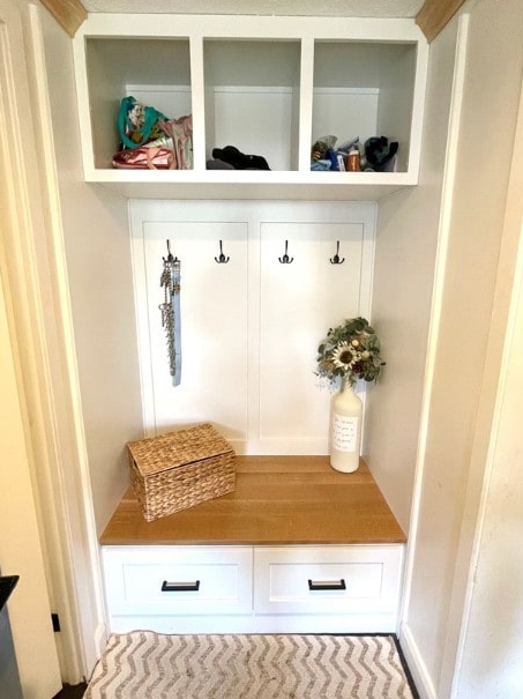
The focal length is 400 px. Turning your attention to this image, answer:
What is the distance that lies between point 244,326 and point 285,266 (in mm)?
338

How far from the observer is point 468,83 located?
104 cm

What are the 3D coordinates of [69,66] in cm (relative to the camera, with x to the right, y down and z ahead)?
(-59, -88, 120)

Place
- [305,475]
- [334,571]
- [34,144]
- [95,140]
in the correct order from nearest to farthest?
[34,144], [95,140], [334,571], [305,475]

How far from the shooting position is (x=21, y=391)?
113 cm

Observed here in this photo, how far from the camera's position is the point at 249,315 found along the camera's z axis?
185cm

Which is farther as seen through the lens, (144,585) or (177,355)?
(177,355)

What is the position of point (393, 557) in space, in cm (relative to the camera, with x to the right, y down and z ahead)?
(49, 77, 151)

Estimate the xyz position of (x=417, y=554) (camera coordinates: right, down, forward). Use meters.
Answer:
(0.55, 0.71, 1.42)

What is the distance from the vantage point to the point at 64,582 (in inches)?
50.9

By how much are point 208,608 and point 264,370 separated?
995 mm

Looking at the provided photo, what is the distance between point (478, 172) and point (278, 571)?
1.48 metres

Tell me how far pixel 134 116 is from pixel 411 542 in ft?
5.96

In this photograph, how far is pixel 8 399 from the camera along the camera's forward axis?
3.57 ft

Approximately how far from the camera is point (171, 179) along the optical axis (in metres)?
1.30

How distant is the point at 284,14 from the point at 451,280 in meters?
0.95

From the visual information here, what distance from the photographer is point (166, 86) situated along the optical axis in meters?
1.58

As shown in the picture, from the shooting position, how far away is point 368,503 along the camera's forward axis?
166 cm

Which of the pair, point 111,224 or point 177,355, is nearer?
point 111,224

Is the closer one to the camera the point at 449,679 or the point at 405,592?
the point at 449,679

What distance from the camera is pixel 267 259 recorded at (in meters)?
1.78

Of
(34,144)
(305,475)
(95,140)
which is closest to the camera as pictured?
(34,144)

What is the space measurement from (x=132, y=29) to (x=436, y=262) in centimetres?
118
